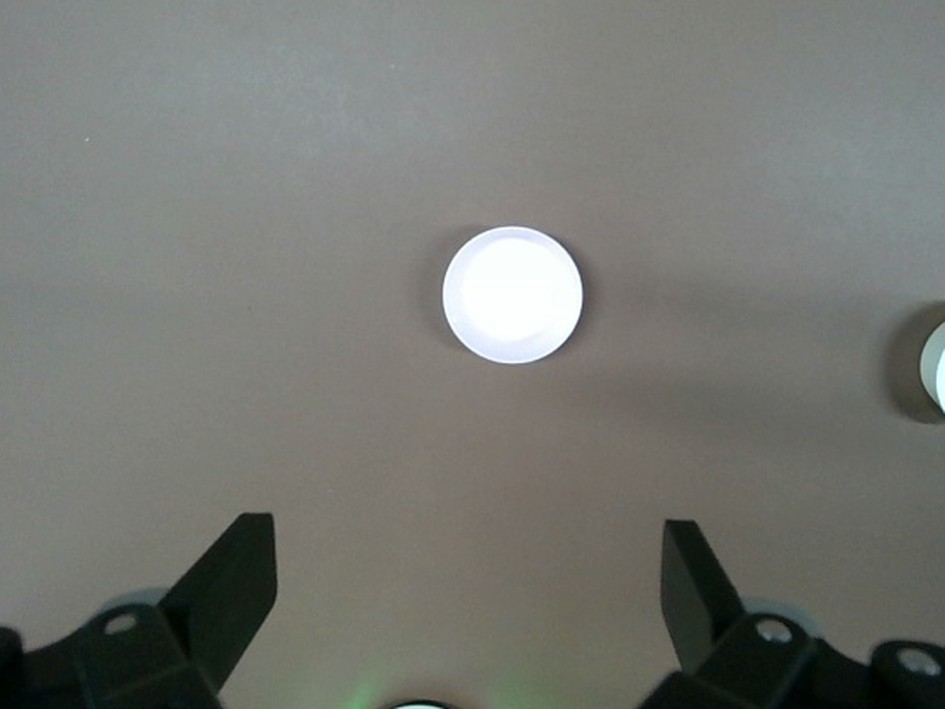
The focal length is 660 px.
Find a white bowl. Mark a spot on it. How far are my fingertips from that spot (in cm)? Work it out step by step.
Where the fingertips would meet: pixel (469, 557), depth ≈ 16.4 cm
White bowl: pixel (511, 292), depth ≈ 60.8 cm
Forward = object depth - fingertip depth = 60.8 - 16.4 = 44.4 cm
Right of the fingertips ≈ 1.1 cm
Down from the fingertips ≈ -7.8 cm
Straight-line distance = √(forward² + right² + down²) = √(44.4² + 1.1² + (-7.8)²) = 45.1 cm
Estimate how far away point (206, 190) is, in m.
0.599
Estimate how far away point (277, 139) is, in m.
0.589
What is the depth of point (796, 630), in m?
0.106
